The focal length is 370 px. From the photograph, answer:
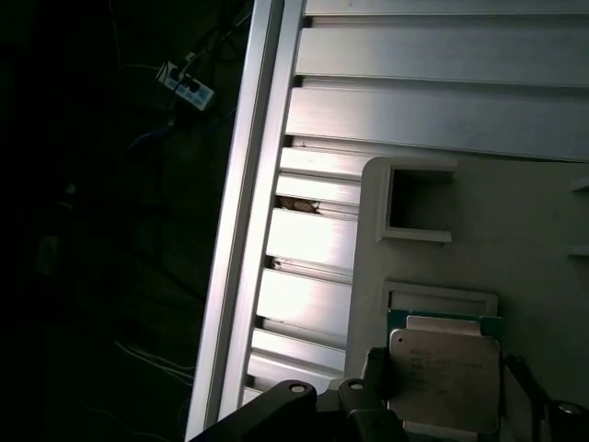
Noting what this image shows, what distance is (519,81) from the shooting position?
0.19 m

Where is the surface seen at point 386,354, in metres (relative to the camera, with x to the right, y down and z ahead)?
(0.041, 0.054, 0.157)

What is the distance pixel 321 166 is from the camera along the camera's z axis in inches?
8.78

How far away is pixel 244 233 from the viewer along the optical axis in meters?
0.24

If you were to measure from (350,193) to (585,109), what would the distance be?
12.7 cm

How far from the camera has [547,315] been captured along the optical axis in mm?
171

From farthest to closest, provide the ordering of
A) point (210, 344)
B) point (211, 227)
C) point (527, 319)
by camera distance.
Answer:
point (211, 227) → point (210, 344) → point (527, 319)

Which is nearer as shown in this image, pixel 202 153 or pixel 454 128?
pixel 454 128

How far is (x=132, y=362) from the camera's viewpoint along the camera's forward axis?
45.31 inches

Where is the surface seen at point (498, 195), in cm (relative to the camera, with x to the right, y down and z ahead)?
(10.2, -1.6, 18.0)

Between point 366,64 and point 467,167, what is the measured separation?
8.6 centimetres

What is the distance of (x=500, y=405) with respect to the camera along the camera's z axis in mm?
137

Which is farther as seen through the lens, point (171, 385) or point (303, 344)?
point (171, 385)

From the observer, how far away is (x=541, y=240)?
0.17m

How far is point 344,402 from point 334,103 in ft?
0.56

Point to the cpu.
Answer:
[443, 369]

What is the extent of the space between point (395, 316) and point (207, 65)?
1127 mm

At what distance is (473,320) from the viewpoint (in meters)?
0.15
